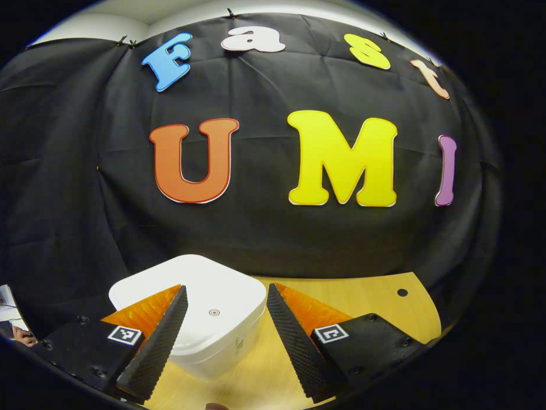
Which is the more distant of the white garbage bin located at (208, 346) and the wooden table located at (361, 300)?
the wooden table
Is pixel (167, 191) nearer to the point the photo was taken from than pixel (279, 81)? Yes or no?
no
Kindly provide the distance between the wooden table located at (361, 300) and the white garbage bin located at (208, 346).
56.7 centimeters
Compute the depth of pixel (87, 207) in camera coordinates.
47.2 centimeters
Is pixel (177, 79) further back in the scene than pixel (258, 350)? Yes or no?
yes
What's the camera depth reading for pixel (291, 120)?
47.0 centimeters
